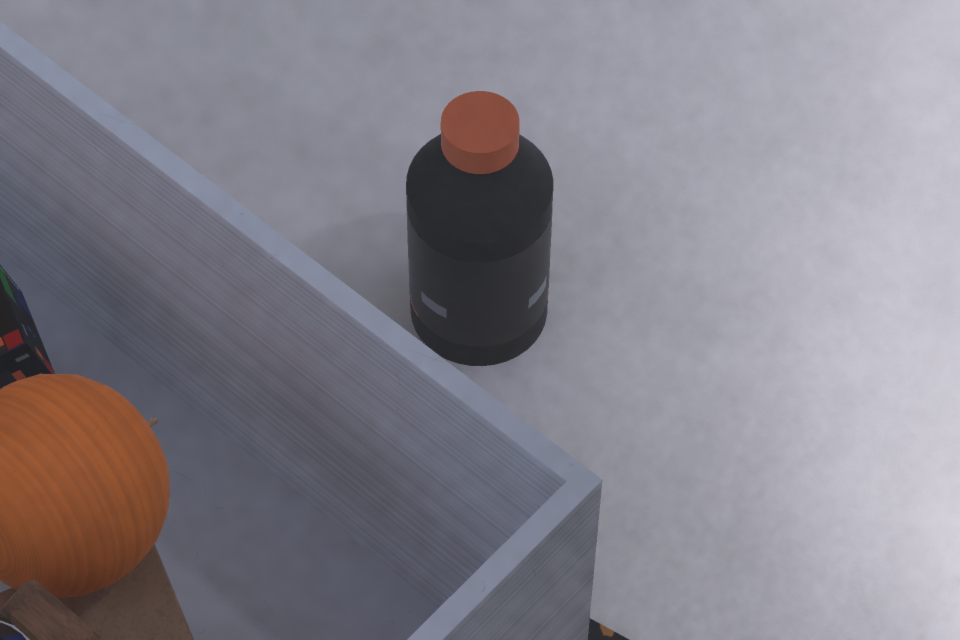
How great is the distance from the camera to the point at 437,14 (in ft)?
3.679

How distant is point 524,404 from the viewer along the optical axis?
1005mm

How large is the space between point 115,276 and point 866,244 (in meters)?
0.323

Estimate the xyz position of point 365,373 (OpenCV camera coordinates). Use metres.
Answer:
(-0.040, 0.019, 0.846)

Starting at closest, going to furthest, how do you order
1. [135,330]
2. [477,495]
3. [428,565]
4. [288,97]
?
1. [477,495]
2. [428,565]
3. [135,330]
4. [288,97]

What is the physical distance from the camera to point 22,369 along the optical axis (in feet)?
3.052

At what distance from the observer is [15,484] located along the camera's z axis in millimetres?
807

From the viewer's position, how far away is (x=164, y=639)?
0.853 metres

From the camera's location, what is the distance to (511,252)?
37.49 inches

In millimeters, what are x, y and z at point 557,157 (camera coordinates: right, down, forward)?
(34, -72, 1076)

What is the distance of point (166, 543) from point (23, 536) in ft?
0.514

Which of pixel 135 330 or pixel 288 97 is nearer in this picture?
pixel 135 330

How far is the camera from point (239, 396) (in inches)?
37.39

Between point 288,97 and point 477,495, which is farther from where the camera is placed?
point 288,97

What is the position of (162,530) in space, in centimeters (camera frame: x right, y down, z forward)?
(-12.6, 8.3, 96.7)

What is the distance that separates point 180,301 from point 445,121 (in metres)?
0.122

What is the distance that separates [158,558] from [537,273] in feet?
0.668

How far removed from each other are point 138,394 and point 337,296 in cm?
20.1

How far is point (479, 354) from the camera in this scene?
100.8 centimetres

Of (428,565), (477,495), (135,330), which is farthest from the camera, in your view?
(135,330)

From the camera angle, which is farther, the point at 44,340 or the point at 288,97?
the point at 288,97

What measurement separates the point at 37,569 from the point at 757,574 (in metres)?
0.296

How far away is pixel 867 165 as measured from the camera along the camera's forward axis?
3.525 feet
